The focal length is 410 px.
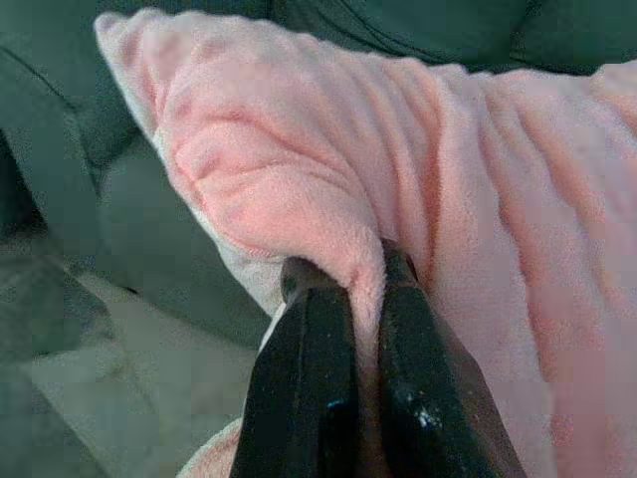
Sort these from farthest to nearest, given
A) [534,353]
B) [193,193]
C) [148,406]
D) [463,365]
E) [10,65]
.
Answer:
1. [148,406]
2. [10,65]
3. [193,193]
4. [534,353]
5. [463,365]

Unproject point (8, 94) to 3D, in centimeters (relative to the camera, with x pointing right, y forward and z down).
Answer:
(-36.3, 46.1, -16.9)

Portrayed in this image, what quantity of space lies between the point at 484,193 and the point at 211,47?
0.093 meters

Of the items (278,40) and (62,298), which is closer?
(278,40)

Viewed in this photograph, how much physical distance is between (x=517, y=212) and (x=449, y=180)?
0.078 feet

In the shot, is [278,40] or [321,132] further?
[278,40]

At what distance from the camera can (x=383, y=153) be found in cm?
11.4

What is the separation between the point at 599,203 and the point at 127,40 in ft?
0.550

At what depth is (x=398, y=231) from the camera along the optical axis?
10.5 centimetres

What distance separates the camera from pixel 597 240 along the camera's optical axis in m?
0.115

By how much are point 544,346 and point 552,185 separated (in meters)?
0.053

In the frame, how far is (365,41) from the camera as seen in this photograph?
803 millimetres

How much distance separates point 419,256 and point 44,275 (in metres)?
0.979

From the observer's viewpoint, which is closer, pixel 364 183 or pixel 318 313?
pixel 318 313

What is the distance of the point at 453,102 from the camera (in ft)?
0.422

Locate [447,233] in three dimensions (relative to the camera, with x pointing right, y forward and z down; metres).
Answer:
(0.031, 0.101, -0.002)

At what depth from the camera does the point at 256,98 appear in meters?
0.110

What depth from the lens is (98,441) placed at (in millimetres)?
695

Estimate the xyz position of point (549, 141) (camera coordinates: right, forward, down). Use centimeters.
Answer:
(7.6, 13.6, -3.3)

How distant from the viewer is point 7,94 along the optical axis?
463 mm

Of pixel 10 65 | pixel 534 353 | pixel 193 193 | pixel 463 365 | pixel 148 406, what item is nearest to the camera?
pixel 463 365

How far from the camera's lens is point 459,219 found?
102mm

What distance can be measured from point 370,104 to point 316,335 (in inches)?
3.24
